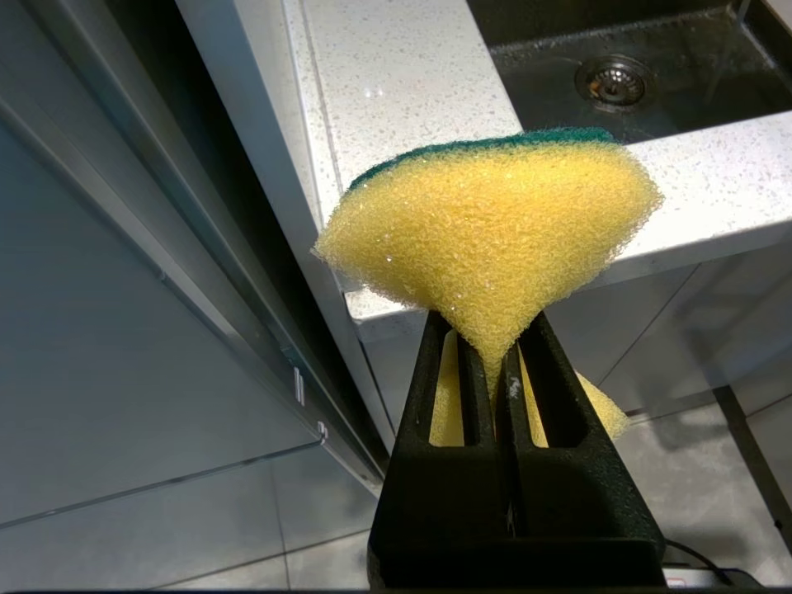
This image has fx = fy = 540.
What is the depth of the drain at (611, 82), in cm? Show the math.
True size: about 10.2 cm
Edges: (576, 82), (648, 82)
Size in the image = 648 - 576 = 72 px
Distance = focal length * true size / size in the image = 540 * 10.2 / 72 = 76.5 cm
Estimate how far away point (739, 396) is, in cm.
105.9
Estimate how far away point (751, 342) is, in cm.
77.0
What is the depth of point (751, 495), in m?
1.073
